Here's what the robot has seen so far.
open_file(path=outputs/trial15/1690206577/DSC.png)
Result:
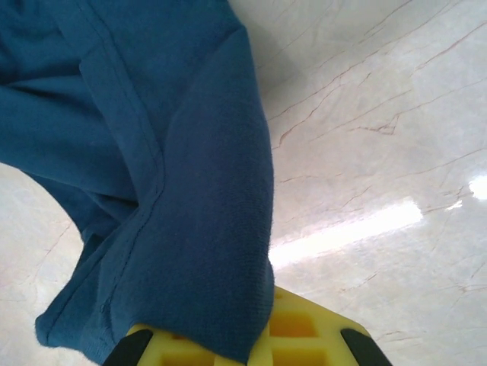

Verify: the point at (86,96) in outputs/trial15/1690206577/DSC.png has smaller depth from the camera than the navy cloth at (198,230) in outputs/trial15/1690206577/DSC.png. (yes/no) no
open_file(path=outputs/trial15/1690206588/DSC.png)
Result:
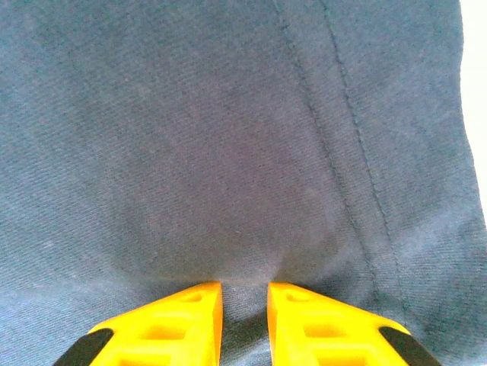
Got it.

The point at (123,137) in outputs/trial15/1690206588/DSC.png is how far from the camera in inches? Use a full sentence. The point at (123,137) in outputs/trial15/1690206588/DSC.png has a depth from the camera of 2.3 in.
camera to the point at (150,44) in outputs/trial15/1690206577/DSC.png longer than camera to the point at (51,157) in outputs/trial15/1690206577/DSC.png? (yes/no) no
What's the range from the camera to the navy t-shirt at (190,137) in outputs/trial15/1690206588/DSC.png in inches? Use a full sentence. The distance from the camera to the navy t-shirt at (190,137) in outputs/trial15/1690206588/DSC.png is 2.3 in.
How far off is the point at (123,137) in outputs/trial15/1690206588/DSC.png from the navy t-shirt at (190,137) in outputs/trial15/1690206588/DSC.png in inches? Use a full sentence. The direct distance between the navy t-shirt at (190,137) in outputs/trial15/1690206588/DSC.png and the point at (123,137) in outputs/trial15/1690206588/DSC.png works out to 0.5 in.
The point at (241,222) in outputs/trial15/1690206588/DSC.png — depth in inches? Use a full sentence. Seen from the camera, the point at (241,222) in outputs/trial15/1690206588/DSC.png lies at a depth of 2.7 in.
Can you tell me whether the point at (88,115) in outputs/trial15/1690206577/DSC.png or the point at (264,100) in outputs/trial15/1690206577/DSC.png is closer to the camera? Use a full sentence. Between the point at (88,115) in outputs/trial15/1690206577/DSC.png and the point at (264,100) in outputs/trial15/1690206577/DSC.png, the one closer to the camera is the point at (264,100) in outputs/trial15/1690206577/DSC.png.
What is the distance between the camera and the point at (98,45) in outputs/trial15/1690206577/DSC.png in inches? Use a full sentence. In camera coordinates, the point at (98,45) in outputs/trial15/1690206577/DSC.png has a depth of 7.0 in.
